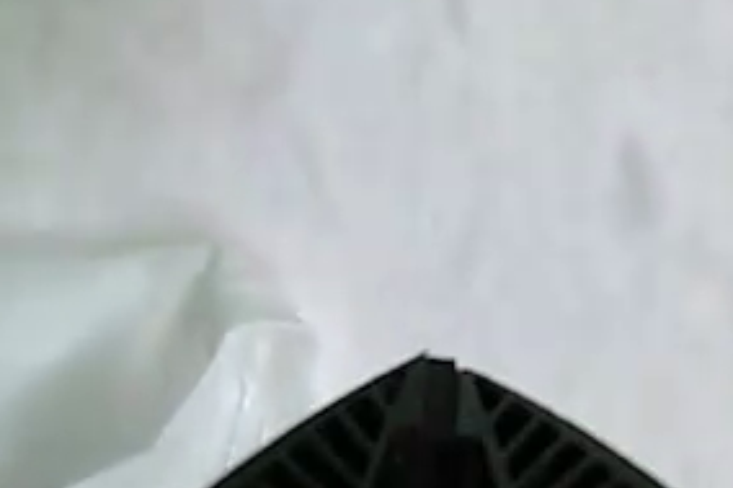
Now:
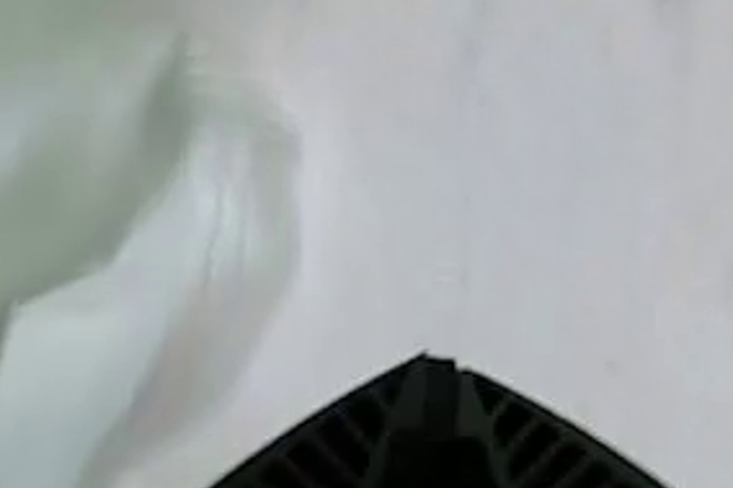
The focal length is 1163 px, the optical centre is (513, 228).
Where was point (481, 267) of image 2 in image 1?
hidden
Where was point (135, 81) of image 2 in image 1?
[175, 286]
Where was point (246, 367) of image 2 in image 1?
out of view
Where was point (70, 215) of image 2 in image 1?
[111, 403]
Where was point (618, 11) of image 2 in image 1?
[589, 227]
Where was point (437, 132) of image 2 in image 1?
[434, 329]
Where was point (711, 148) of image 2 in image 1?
[670, 343]
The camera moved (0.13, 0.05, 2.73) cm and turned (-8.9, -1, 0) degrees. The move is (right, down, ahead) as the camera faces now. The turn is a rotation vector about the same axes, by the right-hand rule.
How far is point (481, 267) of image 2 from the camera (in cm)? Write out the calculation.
Match in image 1: hidden, so can't triangulate
Depth by eye: about 18.1 cm
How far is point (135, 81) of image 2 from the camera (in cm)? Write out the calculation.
Match in image 1: (175, 286)
Lens distortion: small
Corrected for the turn = (175, 286) rotated by (8.9, 1, 0) degrees = (196, 105)
Disparity in x = 196 - 135 = 61 px
Pixels from centre = 196 - 513 = -317 px
Depth = (focal length * move right - pixels from centre * move ahead) / disparity = (1163 * 0.13 - (-317) * 2.73) / 61 = (151.19 - (-865.41)) / 61 = 1016.6 / 61 = 16.7 cm
